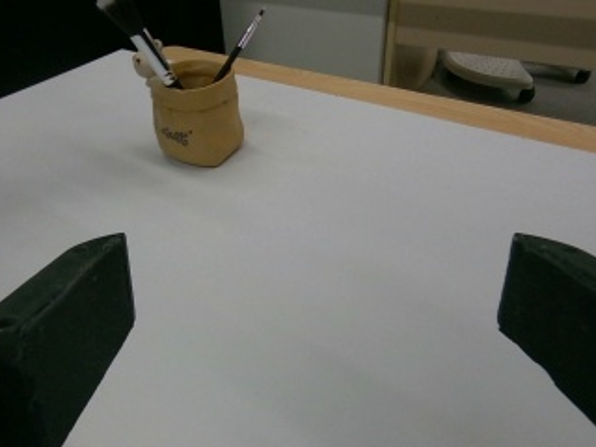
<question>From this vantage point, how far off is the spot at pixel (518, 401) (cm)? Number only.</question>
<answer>20.5</answer>
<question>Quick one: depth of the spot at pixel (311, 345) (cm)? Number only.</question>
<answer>23.3</answer>
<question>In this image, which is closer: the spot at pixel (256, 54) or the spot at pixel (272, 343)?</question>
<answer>spot at pixel (272, 343)</answer>
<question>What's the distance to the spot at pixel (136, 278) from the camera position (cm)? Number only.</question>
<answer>27.6</answer>
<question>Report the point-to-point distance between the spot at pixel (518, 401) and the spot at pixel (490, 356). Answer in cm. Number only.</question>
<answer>2.5</answer>
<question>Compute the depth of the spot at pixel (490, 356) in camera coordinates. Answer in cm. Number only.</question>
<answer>22.4</answer>
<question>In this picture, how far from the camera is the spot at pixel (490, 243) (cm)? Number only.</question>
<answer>28.9</answer>
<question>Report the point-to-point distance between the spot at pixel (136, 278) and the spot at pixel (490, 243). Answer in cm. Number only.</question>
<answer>24.8</answer>
